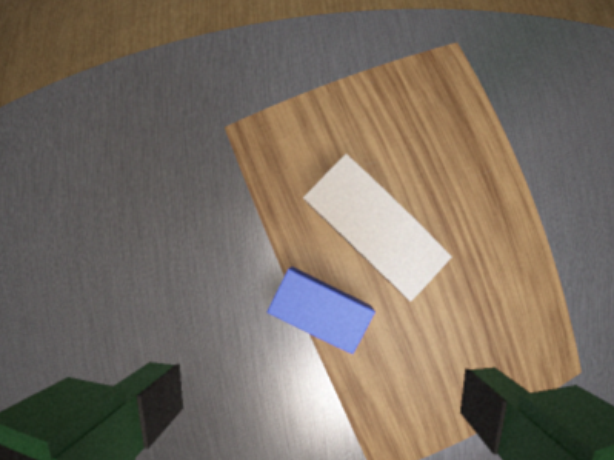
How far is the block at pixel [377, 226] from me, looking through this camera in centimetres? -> Approx. 23.4 centimetres.
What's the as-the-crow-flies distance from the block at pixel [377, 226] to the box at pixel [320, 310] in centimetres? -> Approx. 6.4 centimetres.
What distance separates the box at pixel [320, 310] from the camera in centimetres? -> Approx. 23.3 centimetres.
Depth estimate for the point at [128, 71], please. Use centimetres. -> Approx. 28.0 centimetres.
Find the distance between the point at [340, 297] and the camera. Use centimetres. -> Approx. 23.2 centimetres.
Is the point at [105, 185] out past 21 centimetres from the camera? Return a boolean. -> True
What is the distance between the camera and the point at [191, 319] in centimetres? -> Approx. 26.8 centimetres.
